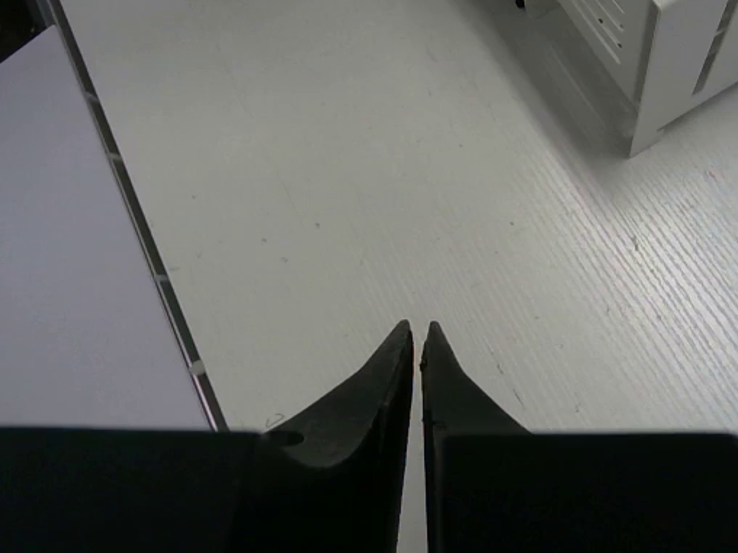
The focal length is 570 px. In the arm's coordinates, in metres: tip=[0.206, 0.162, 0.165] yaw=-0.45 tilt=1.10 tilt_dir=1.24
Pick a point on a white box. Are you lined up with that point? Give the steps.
White box: pixel (684, 2)
Where the gripper would land if lowered vertically: (497, 360)
Gap right in the image ≈ 0.078 m
Gap up in the image ≈ 0.107 m
Image right, in the arm's axes = (cos(yaw), sin(yaw)) = (cos(-0.45), sin(-0.45)) = (0.900, -0.435)
Image up, in the arm's axes = (-sin(yaw), cos(yaw)) = (0.435, 0.900)
Move = gap right × image right + gap up × image up = 0.078 × (0.900, -0.435) + 0.107 × (0.435, 0.900) = (0.117, 0.062) m
New position = tip + move = (0.206, 0.162) + (0.117, 0.062) = (0.323, 0.224) m
Distance to move = √(0.117² + 0.062²) = 0.132 m
Lined up (within 0.02 m)? 0.132 ≥ 0.02, so no
